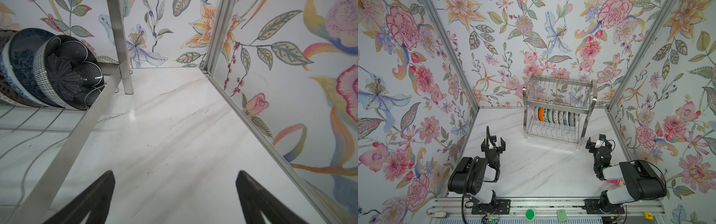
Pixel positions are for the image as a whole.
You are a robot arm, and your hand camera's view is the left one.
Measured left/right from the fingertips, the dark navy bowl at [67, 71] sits 0.194 metres to the left.
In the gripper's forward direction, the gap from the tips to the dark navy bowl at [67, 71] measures 0.174 metres.
